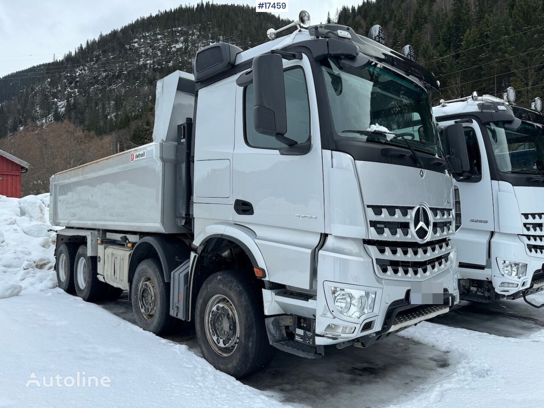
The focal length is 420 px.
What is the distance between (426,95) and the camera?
447cm

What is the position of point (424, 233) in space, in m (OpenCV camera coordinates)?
(1.28, 0.25, 3.55)

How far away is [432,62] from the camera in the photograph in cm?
3469

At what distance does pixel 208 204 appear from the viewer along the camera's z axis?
4.38 metres

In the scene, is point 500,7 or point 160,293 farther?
point 500,7

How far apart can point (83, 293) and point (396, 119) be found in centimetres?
632

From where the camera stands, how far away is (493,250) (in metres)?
5.79

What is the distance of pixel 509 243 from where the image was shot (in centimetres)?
570

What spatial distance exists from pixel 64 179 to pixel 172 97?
4382 mm

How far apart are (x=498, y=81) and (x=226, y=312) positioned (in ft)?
116

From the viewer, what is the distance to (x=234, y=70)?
427 centimetres

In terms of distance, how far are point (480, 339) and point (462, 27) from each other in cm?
4162

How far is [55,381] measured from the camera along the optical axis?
3.59m

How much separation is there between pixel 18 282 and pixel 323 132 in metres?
7.07

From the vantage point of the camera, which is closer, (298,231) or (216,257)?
(298,231)

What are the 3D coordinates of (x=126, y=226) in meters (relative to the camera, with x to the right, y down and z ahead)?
(-2.07, 0.32, 5.98)

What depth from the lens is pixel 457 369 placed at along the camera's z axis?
4.12 metres

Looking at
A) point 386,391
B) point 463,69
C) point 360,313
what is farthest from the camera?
point 463,69

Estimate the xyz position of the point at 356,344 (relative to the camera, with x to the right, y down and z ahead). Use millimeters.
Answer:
(684, 1133, 3398)

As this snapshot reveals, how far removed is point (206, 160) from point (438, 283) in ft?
8.45

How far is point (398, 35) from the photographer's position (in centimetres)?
4275

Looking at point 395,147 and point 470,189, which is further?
point 470,189

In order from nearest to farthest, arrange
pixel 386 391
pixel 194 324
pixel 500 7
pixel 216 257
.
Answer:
1. pixel 386 391
2. pixel 216 257
3. pixel 194 324
4. pixel 500 7
